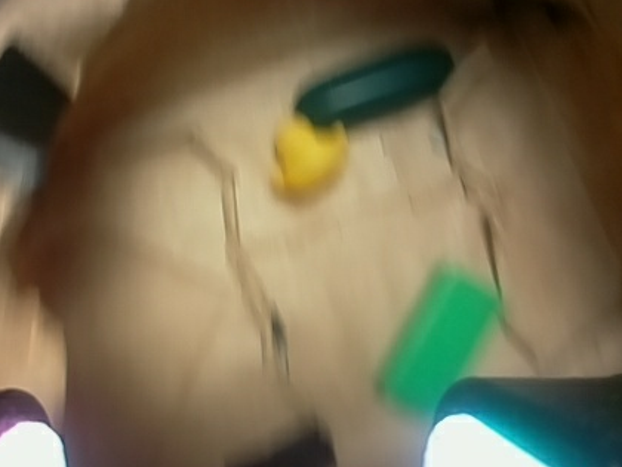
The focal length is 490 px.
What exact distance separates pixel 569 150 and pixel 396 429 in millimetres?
149

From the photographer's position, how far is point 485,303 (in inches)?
8.71

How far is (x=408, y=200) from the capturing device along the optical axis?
235mm

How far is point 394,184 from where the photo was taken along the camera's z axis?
235 millimetres

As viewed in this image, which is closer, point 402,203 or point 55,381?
point 55,381

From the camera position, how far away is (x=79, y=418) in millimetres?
209

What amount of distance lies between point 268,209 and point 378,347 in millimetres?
80

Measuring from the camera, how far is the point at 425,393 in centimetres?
21.4

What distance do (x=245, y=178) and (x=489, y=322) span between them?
4.92 inches

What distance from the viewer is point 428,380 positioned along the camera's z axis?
0.704ft

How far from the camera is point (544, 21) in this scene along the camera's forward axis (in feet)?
0.744

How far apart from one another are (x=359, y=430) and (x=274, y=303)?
6.9 centimetres

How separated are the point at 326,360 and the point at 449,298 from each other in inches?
2.36

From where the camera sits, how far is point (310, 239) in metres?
0.229

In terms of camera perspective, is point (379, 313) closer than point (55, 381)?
No

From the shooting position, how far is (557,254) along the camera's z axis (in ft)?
0.774

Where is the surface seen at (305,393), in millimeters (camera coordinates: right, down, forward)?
(-2, 72, 221)

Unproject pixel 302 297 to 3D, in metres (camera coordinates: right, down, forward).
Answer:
(-0.003, 0.029, 0.226)

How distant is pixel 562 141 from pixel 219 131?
15.7 centimetres

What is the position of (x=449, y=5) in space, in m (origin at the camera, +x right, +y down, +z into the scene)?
(0.065, -0.106, 0.236)

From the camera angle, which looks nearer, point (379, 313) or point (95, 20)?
point (95, 20)
